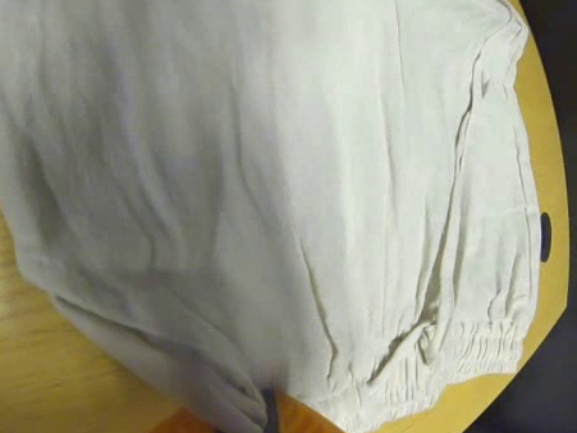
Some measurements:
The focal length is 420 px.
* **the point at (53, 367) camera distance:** 10.1 cm
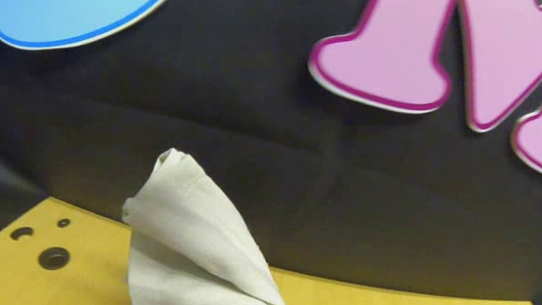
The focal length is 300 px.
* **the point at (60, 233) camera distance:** 37.6 cm
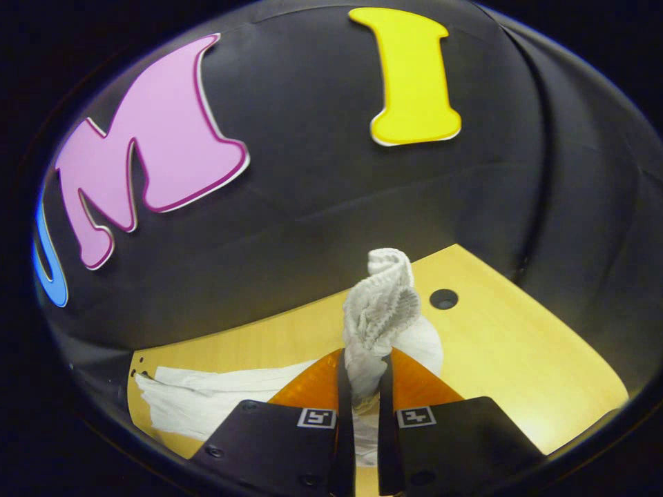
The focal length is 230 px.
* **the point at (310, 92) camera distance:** 24.5 cm
